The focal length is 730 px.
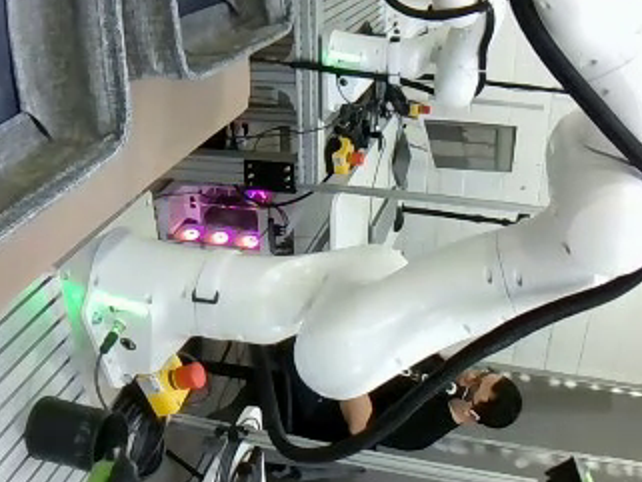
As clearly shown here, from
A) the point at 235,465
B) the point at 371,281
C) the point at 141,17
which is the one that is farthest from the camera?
the point at 235,465

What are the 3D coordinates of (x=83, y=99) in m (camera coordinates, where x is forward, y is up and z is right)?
(0.529, 0.111, -0.181)

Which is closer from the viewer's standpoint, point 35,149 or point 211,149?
point 35,149

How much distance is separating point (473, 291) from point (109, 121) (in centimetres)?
40.3

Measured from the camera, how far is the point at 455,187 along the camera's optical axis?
11.438 feet

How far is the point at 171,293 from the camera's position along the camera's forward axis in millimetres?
865

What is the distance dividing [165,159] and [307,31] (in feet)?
3.749

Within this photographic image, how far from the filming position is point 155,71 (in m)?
0.613

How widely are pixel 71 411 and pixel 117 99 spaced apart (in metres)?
0.447

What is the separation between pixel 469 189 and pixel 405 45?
170.0cm

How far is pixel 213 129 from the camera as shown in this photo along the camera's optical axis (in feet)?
2.857

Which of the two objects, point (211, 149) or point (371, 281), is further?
point (211, 149)

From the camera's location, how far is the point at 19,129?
511 mm

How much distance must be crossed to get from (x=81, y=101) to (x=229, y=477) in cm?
79.9

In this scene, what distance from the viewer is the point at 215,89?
2.846ft

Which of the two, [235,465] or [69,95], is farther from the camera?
[235,465]

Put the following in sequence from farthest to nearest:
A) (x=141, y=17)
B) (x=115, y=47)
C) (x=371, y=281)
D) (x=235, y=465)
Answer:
1. (x=235, y=465)
2. (x=371, y=281)
3. (x=141, y=17)
4. (x=115, y=47)

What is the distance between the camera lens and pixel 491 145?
2766 mm

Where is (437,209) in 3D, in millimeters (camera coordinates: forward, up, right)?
(3162, 144, 510)

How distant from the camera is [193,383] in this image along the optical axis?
1.019m

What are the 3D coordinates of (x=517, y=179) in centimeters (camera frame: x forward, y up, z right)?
(340.2, 30.6, 94.2)

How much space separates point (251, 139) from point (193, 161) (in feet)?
0.594

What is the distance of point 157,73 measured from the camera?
0.615 metres
